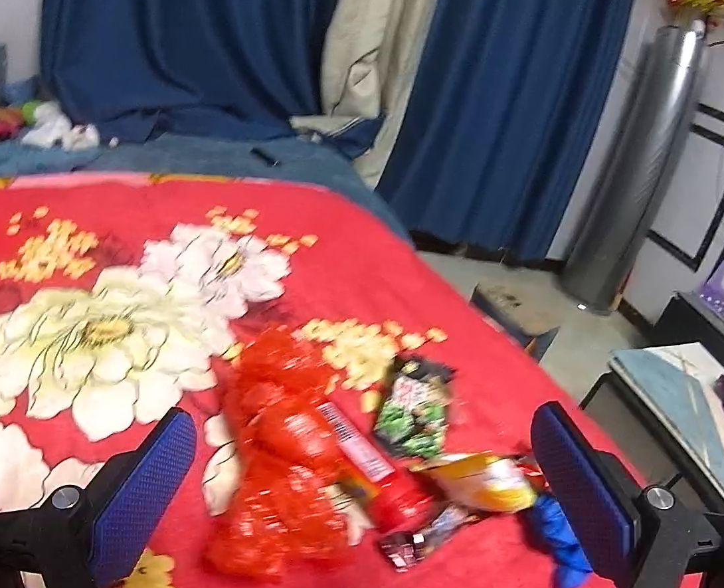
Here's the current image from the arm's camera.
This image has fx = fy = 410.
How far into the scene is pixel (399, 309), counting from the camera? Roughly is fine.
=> 15 in
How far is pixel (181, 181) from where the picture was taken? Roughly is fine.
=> 20 in
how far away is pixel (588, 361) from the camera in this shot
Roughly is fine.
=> 65 in
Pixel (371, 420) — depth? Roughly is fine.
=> 10 in
